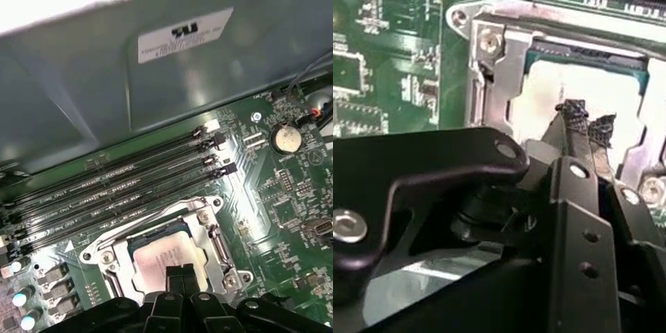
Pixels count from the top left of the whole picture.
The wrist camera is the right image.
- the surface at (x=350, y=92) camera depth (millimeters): 196
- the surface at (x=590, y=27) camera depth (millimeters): 159
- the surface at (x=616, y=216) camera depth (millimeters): 114
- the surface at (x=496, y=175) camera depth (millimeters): 108
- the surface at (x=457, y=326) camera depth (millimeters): 70
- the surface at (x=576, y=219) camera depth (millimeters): 94
